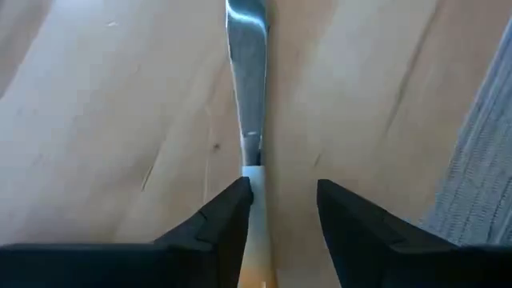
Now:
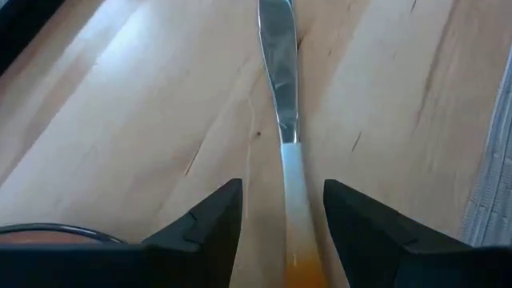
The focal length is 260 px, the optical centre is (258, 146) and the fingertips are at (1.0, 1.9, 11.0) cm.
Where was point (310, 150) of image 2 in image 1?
[274, 162]
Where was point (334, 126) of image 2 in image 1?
[298, 138]
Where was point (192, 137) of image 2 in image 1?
[148, 145]
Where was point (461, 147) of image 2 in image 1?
[425, 162]
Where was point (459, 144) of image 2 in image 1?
[424, 159]
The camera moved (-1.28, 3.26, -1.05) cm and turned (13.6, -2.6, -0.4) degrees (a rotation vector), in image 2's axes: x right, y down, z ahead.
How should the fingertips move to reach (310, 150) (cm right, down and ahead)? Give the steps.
Match in image 1: (274, 162)
Lens distortion: small
Corrected for the turn = (274, 162) rotated by (-13.6, 2.6, 0.4) degrees = (287, 226)
Parallax in y = 226 - 150 = 76 px
Pixels from centre = 226 - 146 = 80 px
Depth = (focal length * move down - pixels from centre * move ahead) / parallax = (260 * 3.26 - 80 * (-1.05)) / 76 = (847.6 - (-84)) / 76 = 931.6 / 76 = 12.3 cm
Right of the camera = (x - centre x) * depth / focal length = (310 - 258) * 12.3 / 260 = 2.5 cm
Down from the camera = (y - centre y) * depth / focal length = (150 - 146) * 12.3 / 260 = 0.2 cm
Offset = (right, down, depth) - fingertips = (2.5, 0.2, 12.3) - (1.0, 1.9, 11.0) = (1.5, -1.7, 1.3) cm
Is that point where the fingertips would close? no
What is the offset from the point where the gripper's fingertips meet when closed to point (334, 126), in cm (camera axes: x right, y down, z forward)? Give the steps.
Match in image 1: (298, 138)
Lens distortion: small
Corrected for the turn = (298, 138) rotated by (-13.6, 2.6, 0.4) degrees = (311, 201)
Parallax in y = 201 - 126 = 75 px
Pixels from centre = 201 - 146 = 55 px
Depth = (focal length * move down - pixels from centre * move ahead) / parallax = (260 * 3.26 - 55 * (-1.05)) / 75 = (847.6 - (-57.75)) / 75 = 905.35 / 75 = 12.1 cm
Right of the camera = (x - centre x) * depth / focal length = (334 - 258) * 12.1 / 260 = 3.5 cm
Down from the camera = (y - centre y) * depth / focal length = (126 - 146) * 12.1 / 260 = -0.9 cm
Offset = (right, down, depth) - fingertips = (3.5, -0.9, 12.1) - (1.0, 1.9, 11.0) = (2.5, -2.8, 1.1) cm
Is that point where the fingertips would close? no
